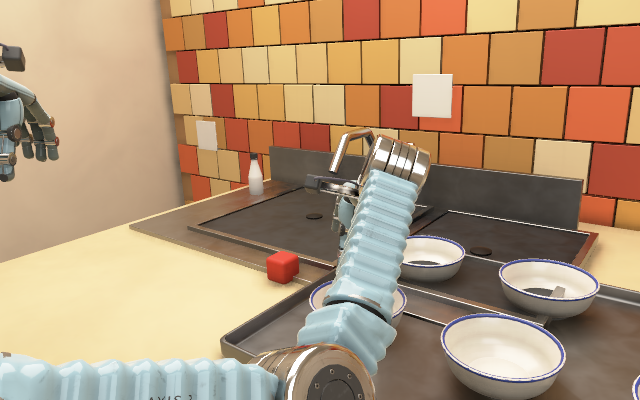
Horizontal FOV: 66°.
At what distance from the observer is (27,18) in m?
1.66

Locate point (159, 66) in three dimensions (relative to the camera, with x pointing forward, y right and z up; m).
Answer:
(2.085, -0.684, 0.569)

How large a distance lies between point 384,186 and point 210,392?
28.7 centimetres

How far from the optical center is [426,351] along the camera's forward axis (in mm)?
711

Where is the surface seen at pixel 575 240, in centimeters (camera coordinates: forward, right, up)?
(105.9, 55.3, -8.8)

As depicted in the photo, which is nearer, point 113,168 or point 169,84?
point 113,168

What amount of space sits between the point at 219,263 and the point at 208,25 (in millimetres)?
1149

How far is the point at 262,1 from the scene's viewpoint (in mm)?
1669

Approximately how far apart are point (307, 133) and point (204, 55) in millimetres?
573

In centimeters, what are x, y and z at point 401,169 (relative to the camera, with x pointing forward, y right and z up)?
(54.6, 9.1, 3.4)

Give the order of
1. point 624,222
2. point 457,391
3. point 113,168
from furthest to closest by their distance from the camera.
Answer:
point 113,168 → point 624,222 → point 457,391

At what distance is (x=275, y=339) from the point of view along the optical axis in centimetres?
75.7

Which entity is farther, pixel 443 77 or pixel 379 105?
pixel 379 105

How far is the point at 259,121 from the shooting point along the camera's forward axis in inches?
71.65

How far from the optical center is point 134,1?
195.5 cm

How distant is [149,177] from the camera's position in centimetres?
212.5

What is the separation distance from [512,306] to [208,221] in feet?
2.54

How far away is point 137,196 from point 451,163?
1353 mm

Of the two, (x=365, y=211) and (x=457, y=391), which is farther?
(x=457, y=391)

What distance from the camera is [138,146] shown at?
2.06 metres

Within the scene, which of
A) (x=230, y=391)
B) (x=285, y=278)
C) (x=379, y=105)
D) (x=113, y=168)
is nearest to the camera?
(x=230, y=391)

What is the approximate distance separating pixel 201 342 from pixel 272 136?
1.13 metres

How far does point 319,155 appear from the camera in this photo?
5.082 feet
